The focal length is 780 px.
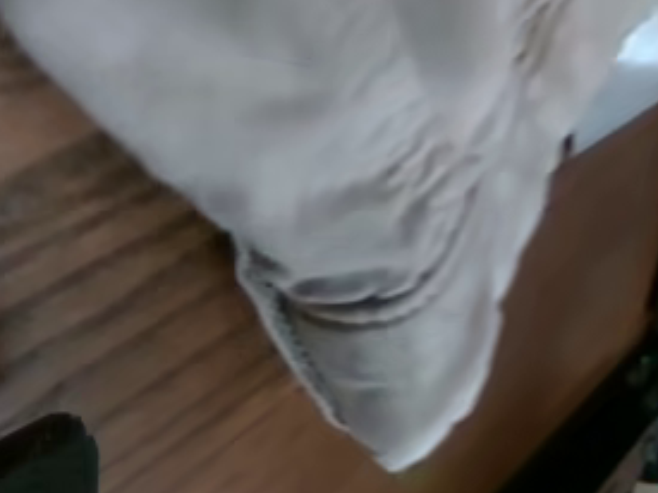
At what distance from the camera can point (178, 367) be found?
131 mm

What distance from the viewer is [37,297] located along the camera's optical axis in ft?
0.35

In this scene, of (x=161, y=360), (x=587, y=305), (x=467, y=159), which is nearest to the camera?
(x=467, y=159)

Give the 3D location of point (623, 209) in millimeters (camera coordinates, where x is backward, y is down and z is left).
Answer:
(-259, -13, -102)

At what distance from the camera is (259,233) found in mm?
98

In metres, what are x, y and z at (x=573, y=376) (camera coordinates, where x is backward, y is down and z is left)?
(-0.299, 0.052, -0.096)

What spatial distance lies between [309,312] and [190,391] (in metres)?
0.04

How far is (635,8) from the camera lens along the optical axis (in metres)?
0.15

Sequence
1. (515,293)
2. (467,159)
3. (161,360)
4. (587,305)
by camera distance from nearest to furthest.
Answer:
1. (467,159)
2. (161,360)
3. (515,293)
4. (587,305)

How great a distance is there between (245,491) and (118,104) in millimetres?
101

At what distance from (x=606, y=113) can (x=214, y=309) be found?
118mm

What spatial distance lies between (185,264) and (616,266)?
0.20 meters

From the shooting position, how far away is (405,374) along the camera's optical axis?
11.4 centimetres

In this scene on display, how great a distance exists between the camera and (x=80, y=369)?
11.7 centimetres

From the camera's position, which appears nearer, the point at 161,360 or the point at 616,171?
the point at 161,360

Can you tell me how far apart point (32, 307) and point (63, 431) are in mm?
18

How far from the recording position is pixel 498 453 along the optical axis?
268 millimetres

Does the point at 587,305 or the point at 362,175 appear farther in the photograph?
the point at 587,305

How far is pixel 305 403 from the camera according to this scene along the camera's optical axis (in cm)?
16.3

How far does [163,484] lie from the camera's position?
0.14 metres

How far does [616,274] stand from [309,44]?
233mm

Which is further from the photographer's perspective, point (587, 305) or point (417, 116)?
point (587, 305)

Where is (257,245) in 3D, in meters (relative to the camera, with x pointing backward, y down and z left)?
(-0.101, 0.000, 0.008)
